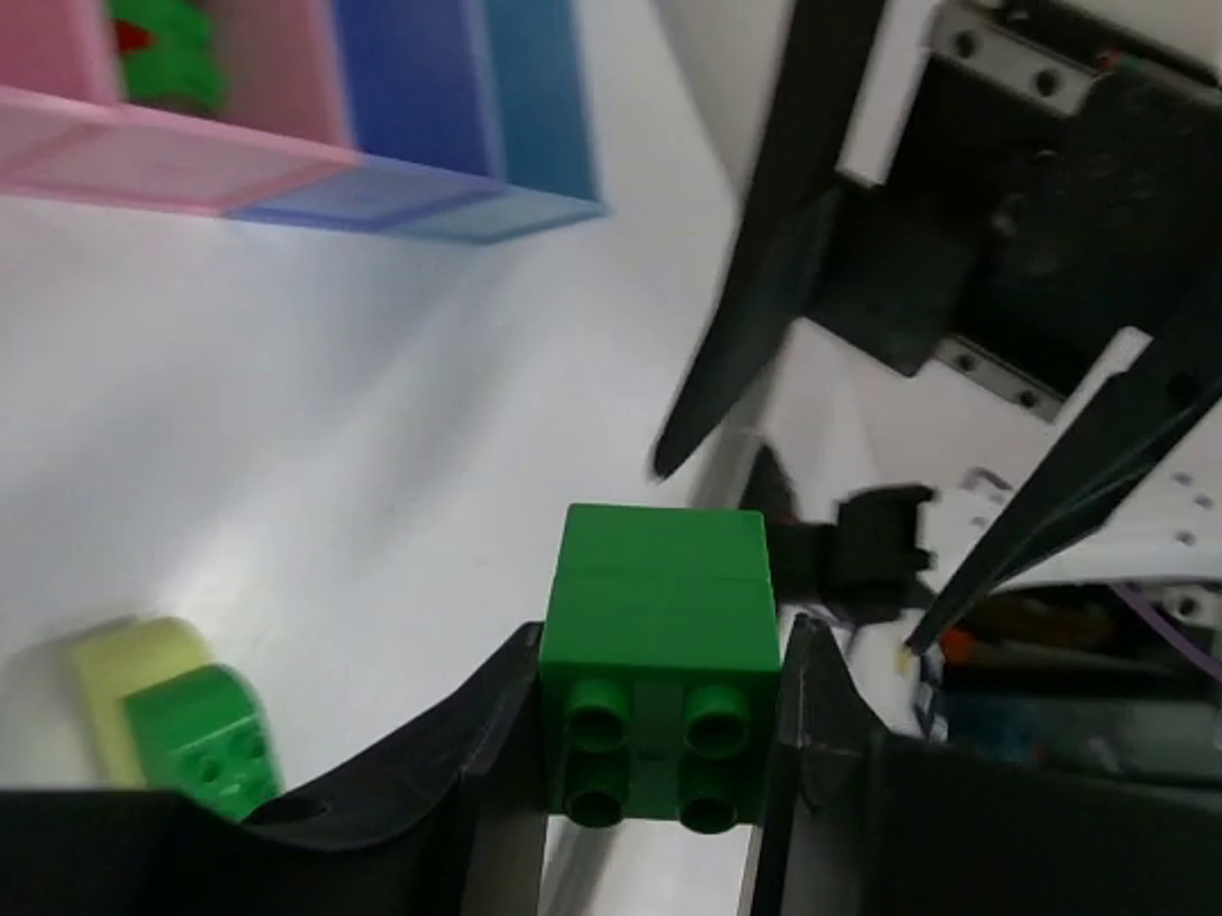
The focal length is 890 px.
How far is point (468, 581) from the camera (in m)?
0.424
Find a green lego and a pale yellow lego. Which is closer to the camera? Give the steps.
Green lego: pixel (660, 635), depth ≈ 12.4 cm
Pale yellow lego: pixel (128, 658), depth ≈ 26.4 cm
Comparison: 12.4 < 26.4
Closer to the camera: green lego
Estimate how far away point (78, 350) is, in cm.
27.5
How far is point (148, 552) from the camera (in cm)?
29.2
